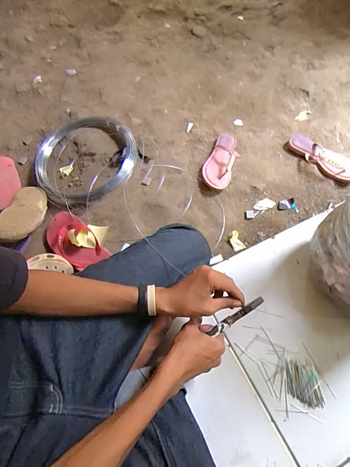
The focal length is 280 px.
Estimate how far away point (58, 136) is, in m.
0.896
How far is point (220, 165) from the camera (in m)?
0.853
